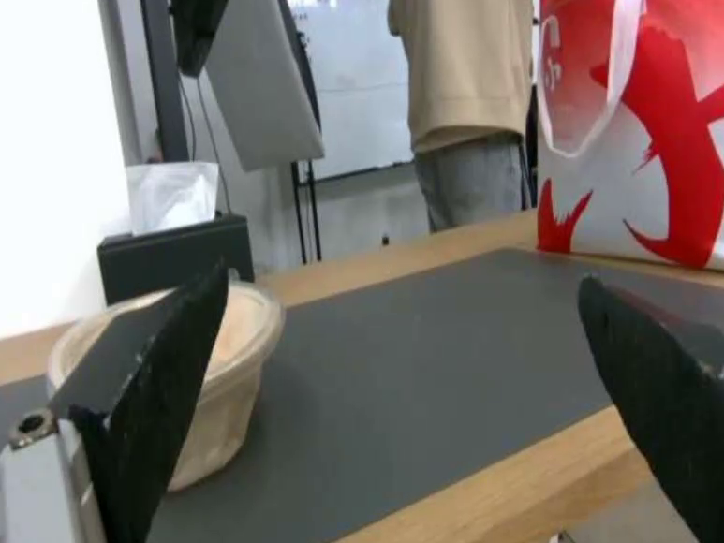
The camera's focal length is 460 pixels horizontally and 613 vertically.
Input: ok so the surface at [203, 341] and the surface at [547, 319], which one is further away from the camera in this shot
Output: the surface at [547, 319]
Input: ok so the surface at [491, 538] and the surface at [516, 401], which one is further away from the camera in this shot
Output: the surface at [516, 401]
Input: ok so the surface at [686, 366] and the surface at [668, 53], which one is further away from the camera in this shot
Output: the surface at [668, 53]
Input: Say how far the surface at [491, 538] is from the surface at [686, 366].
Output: approx. 18.1cm
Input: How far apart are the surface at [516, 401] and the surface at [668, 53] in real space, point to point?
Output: approx. 35.1cm
